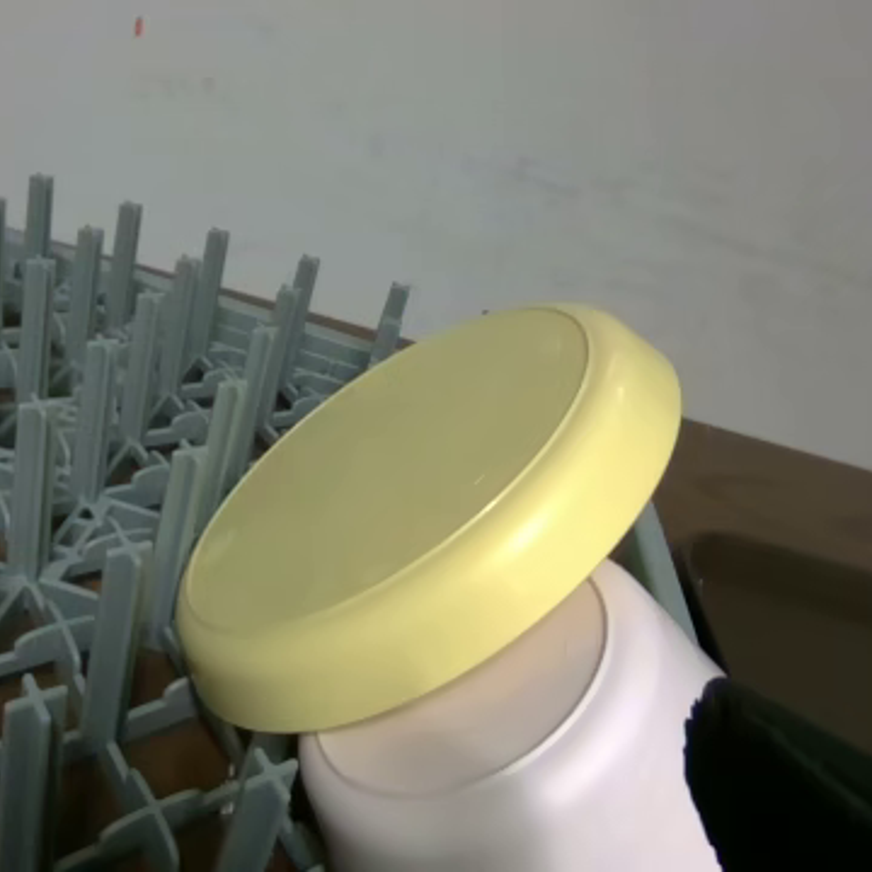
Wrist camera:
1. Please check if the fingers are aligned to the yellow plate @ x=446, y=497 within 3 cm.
No.
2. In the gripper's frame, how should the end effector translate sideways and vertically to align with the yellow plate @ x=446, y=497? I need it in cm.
Right 3.1 cm, down 3.1 cm.
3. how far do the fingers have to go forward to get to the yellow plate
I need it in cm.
10.5 cm.
